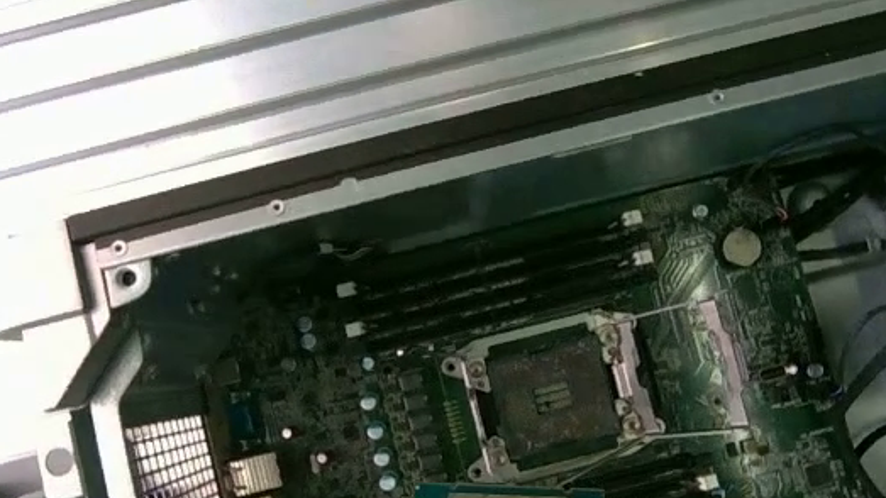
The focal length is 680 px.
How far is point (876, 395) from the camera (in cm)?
35.7
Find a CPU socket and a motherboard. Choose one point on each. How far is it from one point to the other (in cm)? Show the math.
CPU socket: pixel (558, 395), depth ~ 34.3 cm
Motherboard: pixel (625, 348), depth ~ 33.6 cm
Gap in the image plane ~ 4.1 cm
Depth gap = 34.3 - 33.6 = 0.7 cm
Total distance = sqrt(gap in the image plane**2 + depth gap**2) = sqrt(4.1**2 + 0.7**2) = 4.2 cm
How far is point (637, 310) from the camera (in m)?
0.347
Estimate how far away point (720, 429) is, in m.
0.343
